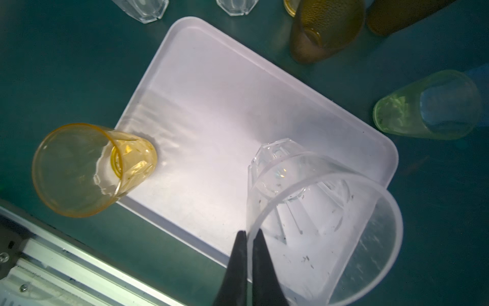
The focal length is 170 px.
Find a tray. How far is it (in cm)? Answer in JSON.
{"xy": [214, 102], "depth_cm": 25.7}
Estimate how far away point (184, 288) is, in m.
0.260
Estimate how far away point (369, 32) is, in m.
0.269
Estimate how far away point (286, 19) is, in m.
0.263
